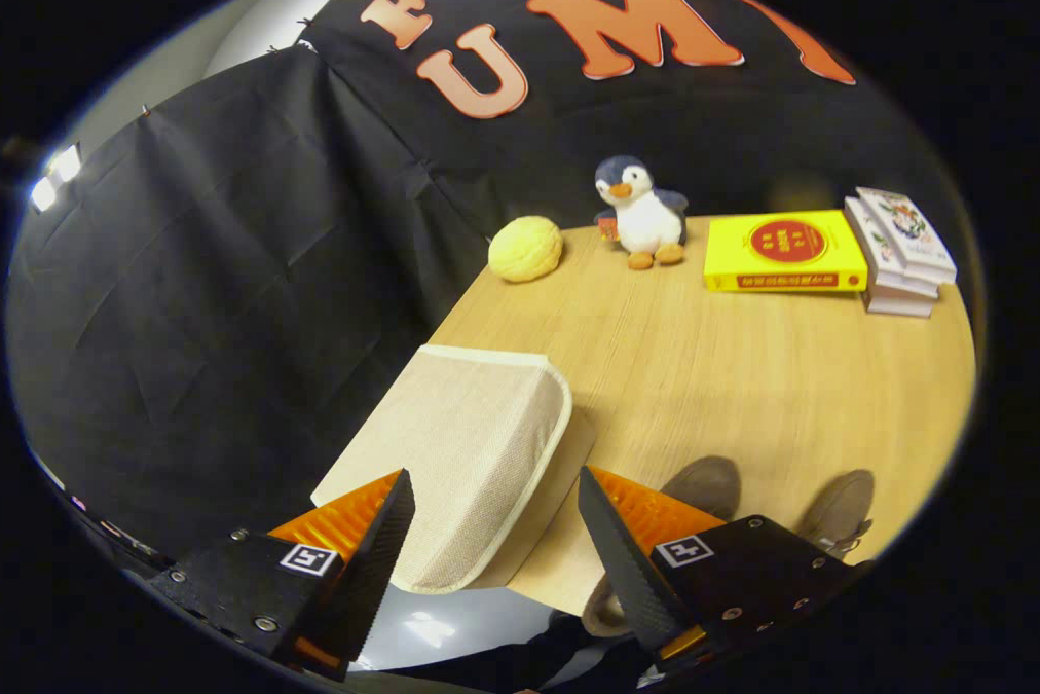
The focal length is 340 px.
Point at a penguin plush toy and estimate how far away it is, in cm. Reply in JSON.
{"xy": [642, 213], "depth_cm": 51.5}
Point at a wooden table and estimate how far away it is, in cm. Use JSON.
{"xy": [747, 375], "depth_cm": 32.2}
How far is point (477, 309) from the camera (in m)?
0.756
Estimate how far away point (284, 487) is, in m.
0.787
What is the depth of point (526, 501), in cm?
23.3
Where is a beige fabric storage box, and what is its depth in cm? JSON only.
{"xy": [459, 452], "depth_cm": 25.4}
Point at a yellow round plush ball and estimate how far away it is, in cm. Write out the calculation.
Location: (525, 249)
Edges: (488, 249), (562, 249)
Size in pixels = 562 − 488 = 74 px
True size ≈ 15.3 cm
Depth = focal length × true size ÷ size in pixels = 340 × 15.3 ÷ 74 = 70.3 cm
